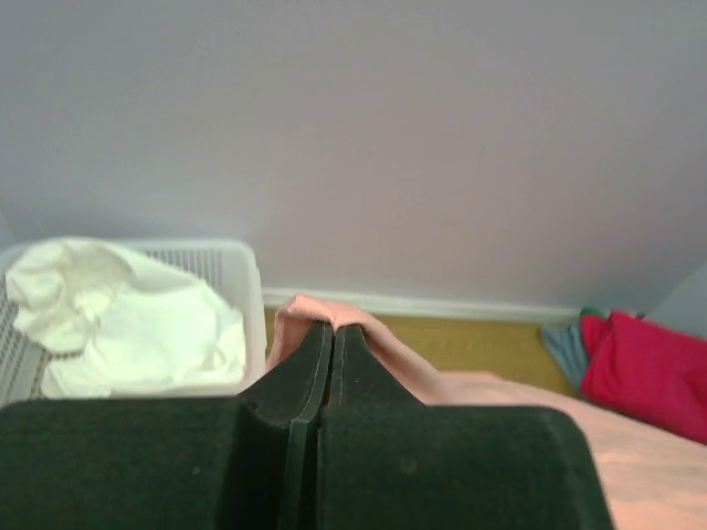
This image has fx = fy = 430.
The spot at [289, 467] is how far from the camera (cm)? 5 cm
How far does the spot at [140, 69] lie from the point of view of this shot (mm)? 480 mm
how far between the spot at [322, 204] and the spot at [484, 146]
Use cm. 24 cm
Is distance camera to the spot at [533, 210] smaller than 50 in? yes
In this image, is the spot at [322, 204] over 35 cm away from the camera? yes
